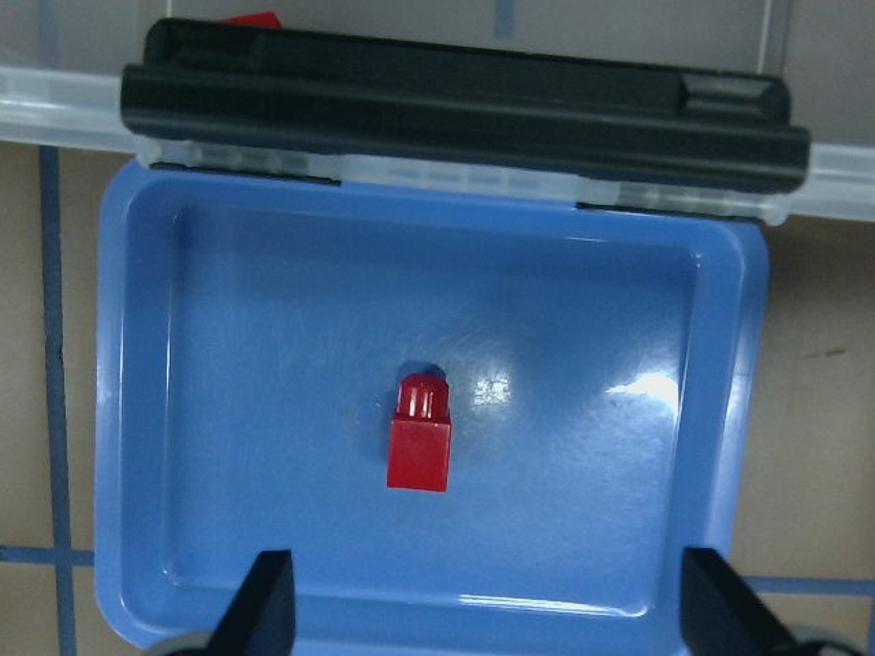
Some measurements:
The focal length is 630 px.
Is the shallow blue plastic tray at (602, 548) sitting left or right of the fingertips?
Right!

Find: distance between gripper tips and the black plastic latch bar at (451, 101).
My estimate: 0.118 m.

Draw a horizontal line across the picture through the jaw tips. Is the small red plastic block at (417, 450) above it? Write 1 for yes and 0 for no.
1.

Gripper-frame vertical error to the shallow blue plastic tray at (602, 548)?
It's 0.088 m down.

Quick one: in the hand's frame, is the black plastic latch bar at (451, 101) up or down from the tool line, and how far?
The gripper should go 0.116 m up.

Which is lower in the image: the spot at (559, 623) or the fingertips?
The spot at (559, 623) is lower in the image.

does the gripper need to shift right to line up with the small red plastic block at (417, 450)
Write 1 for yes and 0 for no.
0

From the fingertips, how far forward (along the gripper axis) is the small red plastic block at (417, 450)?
0.157 m along the approach axis.

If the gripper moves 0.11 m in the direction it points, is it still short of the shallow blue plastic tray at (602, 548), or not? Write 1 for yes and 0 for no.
1

